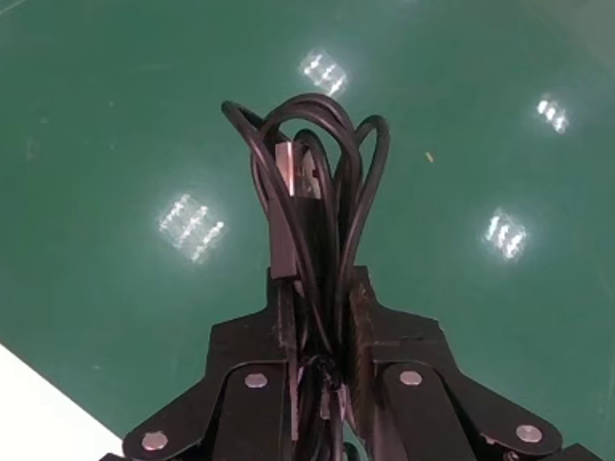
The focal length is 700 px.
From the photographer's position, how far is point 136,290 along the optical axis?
57.0 cm

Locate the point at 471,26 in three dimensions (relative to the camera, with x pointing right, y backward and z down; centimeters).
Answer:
(25.4, -112.8, -31.6)

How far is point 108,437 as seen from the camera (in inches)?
19.09

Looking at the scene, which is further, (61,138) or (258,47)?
(258,47)

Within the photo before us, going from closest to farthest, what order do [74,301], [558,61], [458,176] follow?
[74,301], [458,176], [558,61]

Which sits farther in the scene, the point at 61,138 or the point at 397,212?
the point at 397,212

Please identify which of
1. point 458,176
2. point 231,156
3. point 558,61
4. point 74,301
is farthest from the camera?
point 558,61

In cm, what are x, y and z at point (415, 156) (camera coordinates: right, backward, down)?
(13.3, -88.5, -9.1)

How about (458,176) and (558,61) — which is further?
(558,61)

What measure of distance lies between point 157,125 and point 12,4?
0.170 meters

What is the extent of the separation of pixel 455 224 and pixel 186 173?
0.356 m

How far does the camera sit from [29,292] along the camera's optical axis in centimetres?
51.8

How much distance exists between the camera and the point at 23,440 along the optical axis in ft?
1.472

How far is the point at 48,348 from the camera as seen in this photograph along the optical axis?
503 mm

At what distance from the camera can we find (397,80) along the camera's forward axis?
937 mm

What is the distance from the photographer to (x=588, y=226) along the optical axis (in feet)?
3.384

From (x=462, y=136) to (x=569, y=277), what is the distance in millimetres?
235

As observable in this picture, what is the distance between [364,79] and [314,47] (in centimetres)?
7.6

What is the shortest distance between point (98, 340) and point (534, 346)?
527mm

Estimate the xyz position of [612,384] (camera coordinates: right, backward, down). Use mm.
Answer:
(384, -883, 196)

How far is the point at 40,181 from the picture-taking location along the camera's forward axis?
0.571 m

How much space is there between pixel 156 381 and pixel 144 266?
0.102 meters

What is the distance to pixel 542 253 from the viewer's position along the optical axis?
0.932 meters
